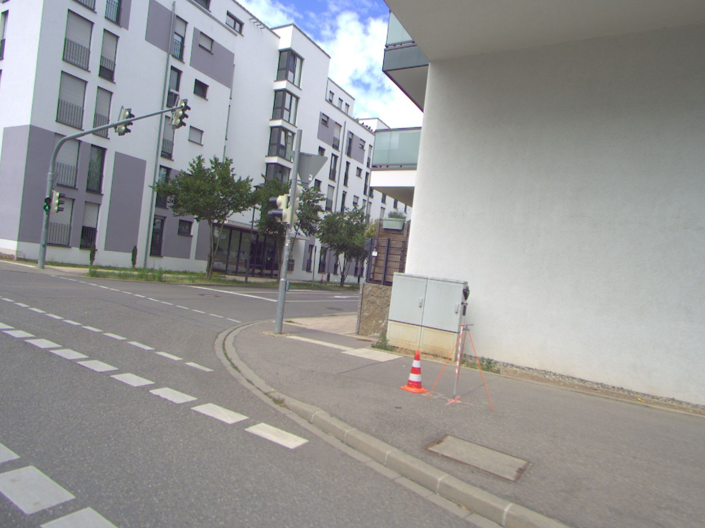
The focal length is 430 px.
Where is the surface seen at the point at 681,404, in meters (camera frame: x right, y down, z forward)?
(5.48, 2.26, 7.13)

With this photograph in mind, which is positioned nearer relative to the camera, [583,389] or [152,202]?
[583,389]

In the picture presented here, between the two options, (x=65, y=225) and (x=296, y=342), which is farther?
(x=65, y=225)

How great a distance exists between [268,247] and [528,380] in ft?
95.3

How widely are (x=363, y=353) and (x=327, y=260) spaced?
34147 mm

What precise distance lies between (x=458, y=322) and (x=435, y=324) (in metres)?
0.46

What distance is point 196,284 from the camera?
2103 centimetres

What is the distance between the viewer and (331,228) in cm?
3283

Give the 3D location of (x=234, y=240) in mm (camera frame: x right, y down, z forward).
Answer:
(-10321, -2028, 38332)

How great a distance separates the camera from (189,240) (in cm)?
2809

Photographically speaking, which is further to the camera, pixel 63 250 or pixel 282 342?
pixel 63 250

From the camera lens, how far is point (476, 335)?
9.10 metres

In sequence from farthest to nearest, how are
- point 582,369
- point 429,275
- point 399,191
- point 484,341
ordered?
point 399,191
point 429,275
point 484,341
point 582,369

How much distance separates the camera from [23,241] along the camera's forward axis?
20.2 meters

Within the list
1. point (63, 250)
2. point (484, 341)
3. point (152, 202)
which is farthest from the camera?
point (152, 202)

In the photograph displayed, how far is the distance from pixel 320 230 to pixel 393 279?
24.4 meters

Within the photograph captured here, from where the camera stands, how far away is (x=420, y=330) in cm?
882

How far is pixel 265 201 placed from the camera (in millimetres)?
27295

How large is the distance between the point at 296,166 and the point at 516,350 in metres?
5.84

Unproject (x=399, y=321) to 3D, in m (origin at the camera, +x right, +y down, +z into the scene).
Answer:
(0.98, 1.15, 9.04)

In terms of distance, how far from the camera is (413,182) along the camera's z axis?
1055cm

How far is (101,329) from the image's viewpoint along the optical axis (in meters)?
7.39

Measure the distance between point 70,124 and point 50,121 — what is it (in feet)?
3.26
